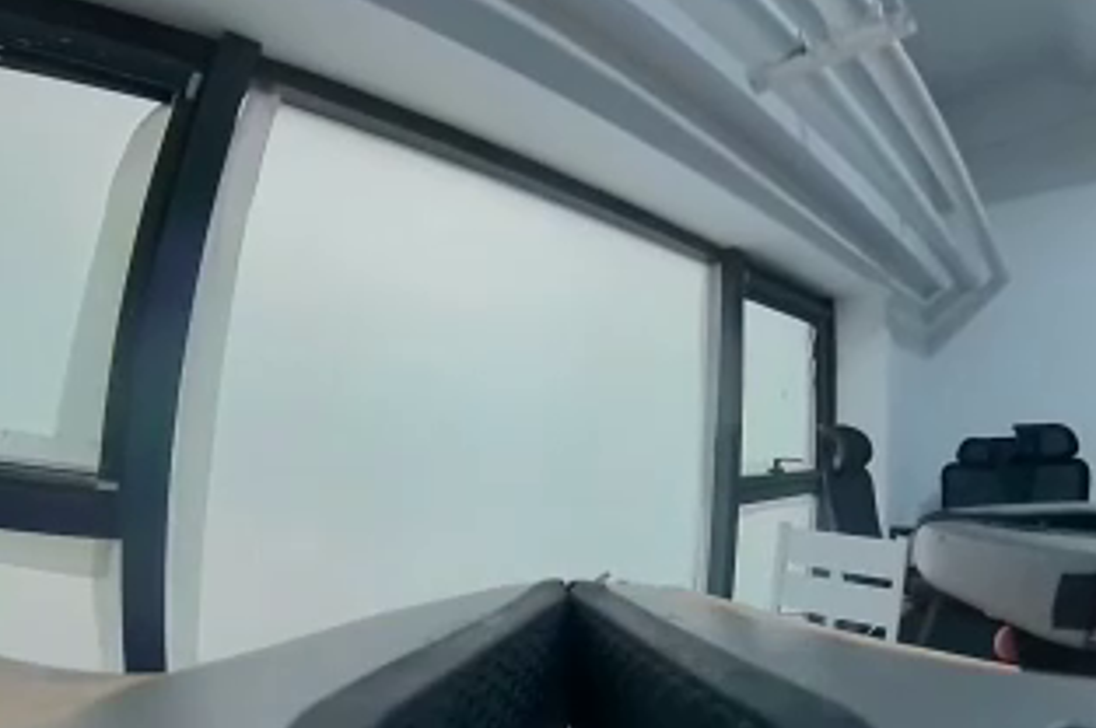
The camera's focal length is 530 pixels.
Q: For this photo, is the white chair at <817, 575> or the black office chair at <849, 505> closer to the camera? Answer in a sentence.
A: In the comparison between the white chair at <817, 575> and the black office chair at <849, 505>, the closer to the camera is the white chair.
